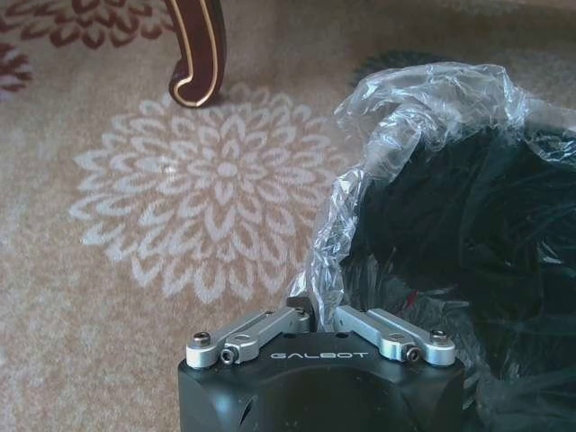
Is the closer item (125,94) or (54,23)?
(125,94)

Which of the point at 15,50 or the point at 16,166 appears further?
the point at 15,50

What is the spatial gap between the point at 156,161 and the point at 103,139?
10.0cm

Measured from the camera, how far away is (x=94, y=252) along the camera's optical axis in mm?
463

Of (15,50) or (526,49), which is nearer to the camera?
(15,50)

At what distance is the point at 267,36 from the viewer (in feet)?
2.625

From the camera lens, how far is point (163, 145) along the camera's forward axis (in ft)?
1.909

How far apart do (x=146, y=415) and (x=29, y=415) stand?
11.4 centimetres

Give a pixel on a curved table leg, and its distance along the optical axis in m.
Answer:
[198, 55], 0.556 m

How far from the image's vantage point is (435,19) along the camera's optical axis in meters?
0.954

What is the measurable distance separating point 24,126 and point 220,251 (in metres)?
0.394

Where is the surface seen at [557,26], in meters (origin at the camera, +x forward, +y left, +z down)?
(1.020, -0.773, -0.561)

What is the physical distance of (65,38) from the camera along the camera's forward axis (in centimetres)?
70.4

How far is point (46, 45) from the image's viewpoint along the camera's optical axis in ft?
2.244

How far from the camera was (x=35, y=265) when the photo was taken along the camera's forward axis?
443 millimetres

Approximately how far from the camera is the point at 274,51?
2.525ft

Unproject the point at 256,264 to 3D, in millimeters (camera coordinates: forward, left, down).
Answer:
(484, 45, 59)

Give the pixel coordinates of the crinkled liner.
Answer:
(423, 99)

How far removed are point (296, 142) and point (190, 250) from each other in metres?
0.271
